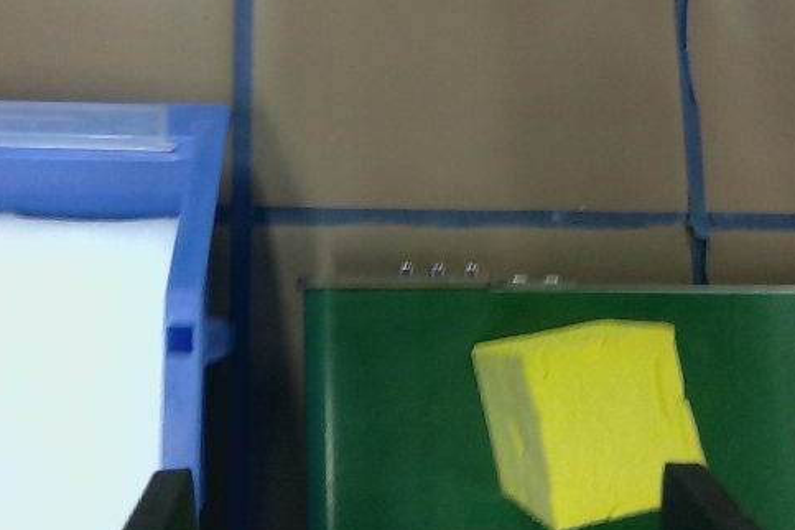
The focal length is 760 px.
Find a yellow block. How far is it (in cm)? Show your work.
Pixel: (590, 422)
Edge pixels: (490, 445), (686, 401)
Span in the image = √((686 - 490)² + (445 - 401)²) = 201 px
Real span ≈ 7.9 cm
Distance from the camera = focal length · real span / span in the image = 760 · 7.9 / 201 = 29.9 cm
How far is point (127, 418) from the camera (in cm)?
34.4
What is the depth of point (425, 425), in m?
0.32
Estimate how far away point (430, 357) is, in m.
0.32
